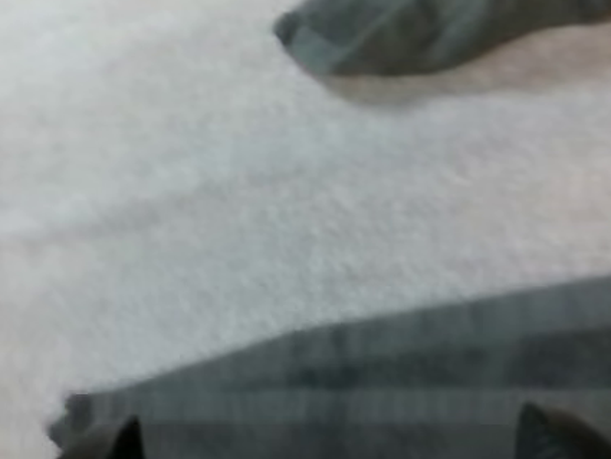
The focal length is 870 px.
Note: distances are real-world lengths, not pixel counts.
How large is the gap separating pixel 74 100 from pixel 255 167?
13.4cm

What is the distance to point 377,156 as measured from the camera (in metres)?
0.35

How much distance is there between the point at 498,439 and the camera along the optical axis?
0.943ft

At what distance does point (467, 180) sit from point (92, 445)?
241 mm

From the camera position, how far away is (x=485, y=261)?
1.016ft

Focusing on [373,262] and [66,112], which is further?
[66,112]

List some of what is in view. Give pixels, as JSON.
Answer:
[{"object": "folded towel", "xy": [416, 409]}]

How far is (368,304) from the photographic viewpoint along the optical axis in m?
0.33

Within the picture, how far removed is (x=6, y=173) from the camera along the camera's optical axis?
469mm

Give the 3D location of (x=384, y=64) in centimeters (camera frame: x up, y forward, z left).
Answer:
(6.5, 34.9, -3.1)

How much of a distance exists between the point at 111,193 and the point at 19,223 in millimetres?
60

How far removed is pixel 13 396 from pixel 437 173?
0.759 feet

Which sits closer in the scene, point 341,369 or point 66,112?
point 341,369

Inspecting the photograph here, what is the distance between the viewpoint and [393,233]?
1.094 feet

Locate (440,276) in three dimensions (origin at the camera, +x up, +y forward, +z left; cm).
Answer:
(-1.7, 31.8, -4.9)

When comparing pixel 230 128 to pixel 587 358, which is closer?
pixel 587 358

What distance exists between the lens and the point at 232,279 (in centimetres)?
36.9

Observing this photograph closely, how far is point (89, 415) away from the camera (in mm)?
379
